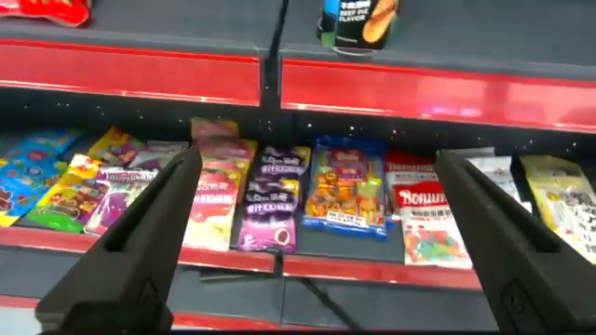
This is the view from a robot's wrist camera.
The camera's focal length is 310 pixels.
Q: Tell me whether the surface at <520, 246> is closer to the camera than the surface at <34, 288>.
A: yes
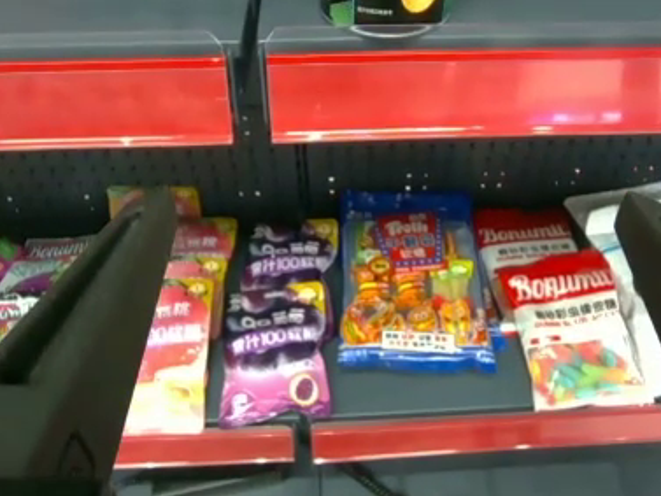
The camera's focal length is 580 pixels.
Q: Tell me whether the surface at <107, 16> is closer to the camera than the surface at <6, 263>.
A: yes
